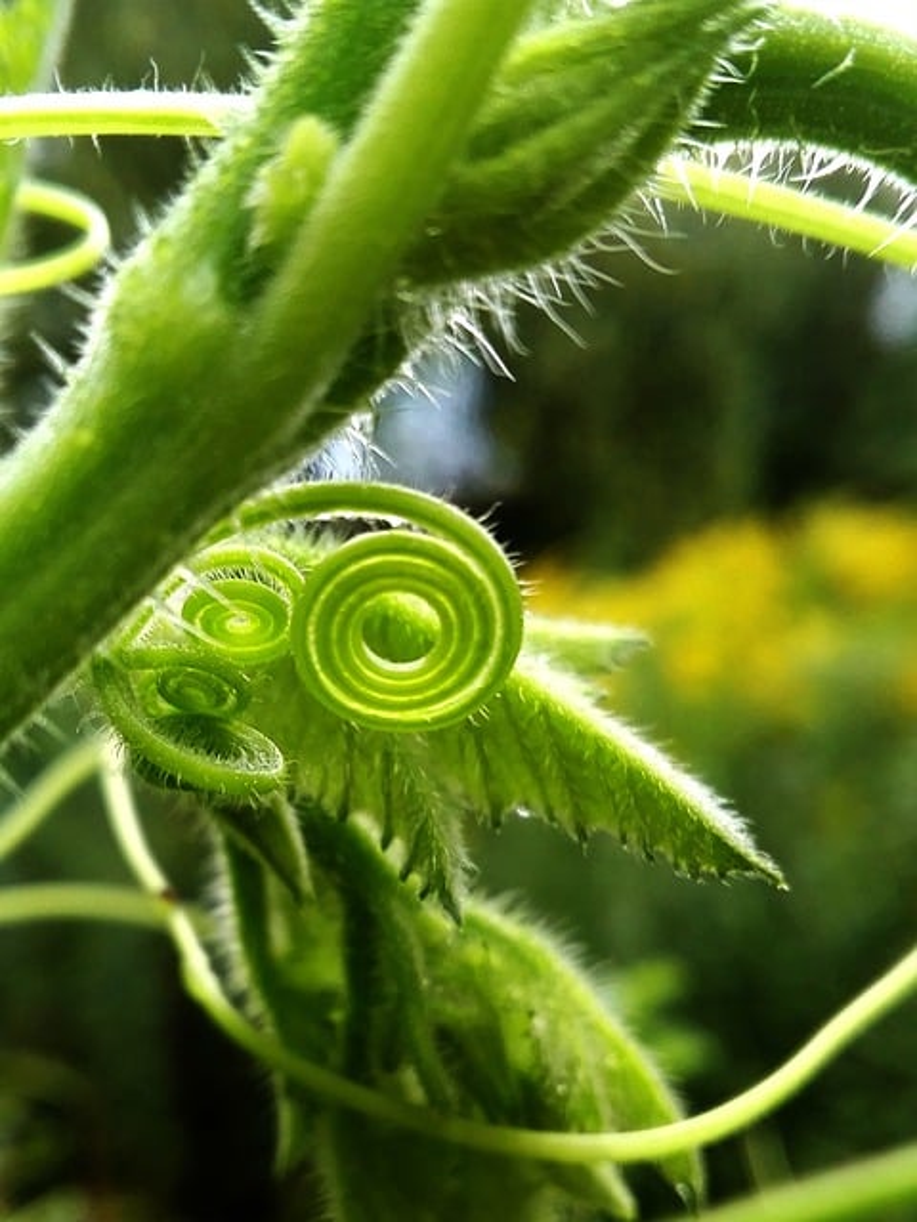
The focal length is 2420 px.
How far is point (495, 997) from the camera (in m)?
0.174
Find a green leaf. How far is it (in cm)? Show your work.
Location: (593, 778)
Endpoints: (470, 720), (780, 873)
Size in the image = sqrt((780 - 470)^2 + (873 - 720)^2) = 346 px
Real size: about 2.2 cm
Depth = focal length * real size / size in the image = 2420 * 2.2 / 346 = 15.4 cm
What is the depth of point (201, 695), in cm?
14.9
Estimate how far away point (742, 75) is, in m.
0.136
